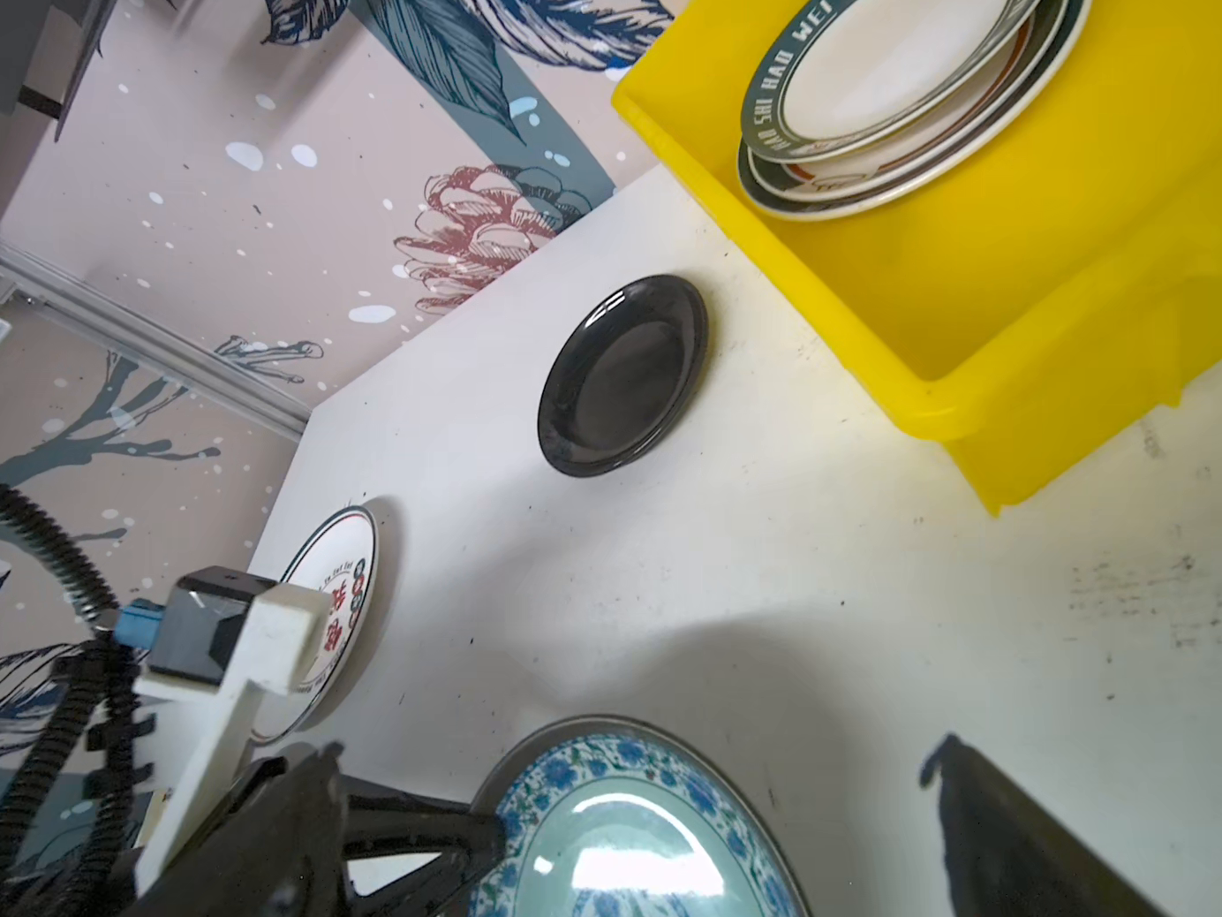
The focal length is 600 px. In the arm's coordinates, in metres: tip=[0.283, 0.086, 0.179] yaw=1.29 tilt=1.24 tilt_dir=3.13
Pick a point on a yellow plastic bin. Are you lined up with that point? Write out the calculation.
Yellow plastic bin: pixel (1082, 283)
Going straight down, the gripper lands at: (951, 863)
Gap right in the image ≈ 0.097 m
Gap up in the image ≈ 0.105 m
Image right, in the arm's axes = (cos(yaw), sin(yaw)) = (cos(1.29), sin(1.29)) = (0.277, 0.961)
Image up, in the arm's axes = (-sin(yaw), cos(yaw)) = (-0.961, 0.277)
Move = gap right × image right + gap up × image up = 0.097 × (0.277, 0.961) + 0.105 × (-0.961, 0.277) = (-0.074, 0.122) m
New position = tip + move = (0.283, 0.086) + (-0.074, 0.122) = (0.209, 0.208) m
Length of the move = √((-0.074)² + 0.122²) = 0.143 m
Lined up (within 0.02 m)? 0.143 ≥ 0.02, so no
